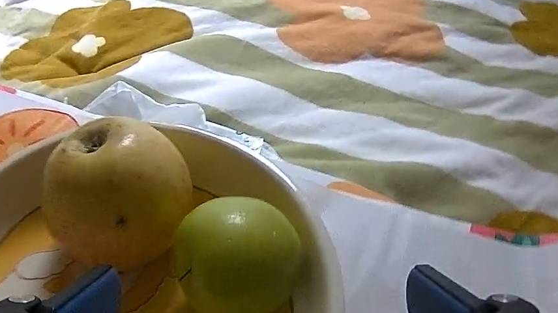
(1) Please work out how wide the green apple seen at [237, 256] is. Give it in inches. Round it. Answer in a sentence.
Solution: For the green apple seen at [237, 256], the width is 2 in.
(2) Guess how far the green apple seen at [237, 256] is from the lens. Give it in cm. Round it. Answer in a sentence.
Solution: From where the picture was taken, the green apple seen at [237, 256] is about 19 cm away.
